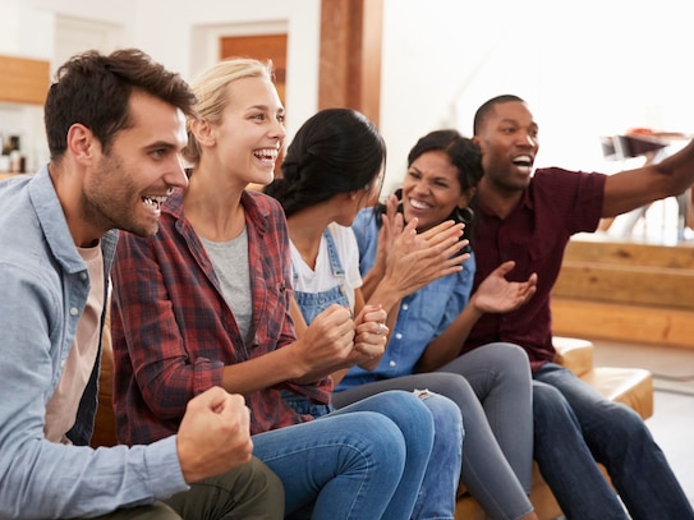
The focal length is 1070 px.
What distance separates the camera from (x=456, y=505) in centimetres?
262

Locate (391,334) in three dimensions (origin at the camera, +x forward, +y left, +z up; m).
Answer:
(2.85, -0.12, -0.20)

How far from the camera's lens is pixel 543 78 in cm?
1024

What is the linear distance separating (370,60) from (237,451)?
560cm

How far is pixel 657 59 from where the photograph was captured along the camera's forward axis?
9972 millimetres

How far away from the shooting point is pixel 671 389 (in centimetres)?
555

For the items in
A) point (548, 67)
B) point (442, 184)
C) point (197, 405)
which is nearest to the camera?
point (197, 405)

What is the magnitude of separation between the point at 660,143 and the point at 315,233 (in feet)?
21.3

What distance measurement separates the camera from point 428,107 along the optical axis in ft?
25.6

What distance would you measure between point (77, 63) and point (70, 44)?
703 centimetres

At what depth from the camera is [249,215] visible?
2280 mm

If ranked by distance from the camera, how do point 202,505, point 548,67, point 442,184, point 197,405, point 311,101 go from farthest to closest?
point 548,67, point 311,101, point 442,184, point 202,505, point 197,405

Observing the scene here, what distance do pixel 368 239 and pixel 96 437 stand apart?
95 cm

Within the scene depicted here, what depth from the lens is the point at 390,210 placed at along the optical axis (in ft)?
9.26

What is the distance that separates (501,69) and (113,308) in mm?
7037

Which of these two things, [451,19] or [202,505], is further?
[451,19]

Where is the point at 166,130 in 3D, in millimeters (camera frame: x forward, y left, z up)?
(1702, 286, 205)

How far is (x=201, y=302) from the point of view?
81.3 inches

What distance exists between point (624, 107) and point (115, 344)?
8.79 metres

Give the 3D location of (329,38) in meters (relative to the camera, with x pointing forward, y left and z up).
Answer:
(6.84, 0.11, 1.41)

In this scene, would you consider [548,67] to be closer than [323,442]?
No

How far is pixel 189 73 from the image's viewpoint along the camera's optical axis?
828 centimetres

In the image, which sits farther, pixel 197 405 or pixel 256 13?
pixel 256 13
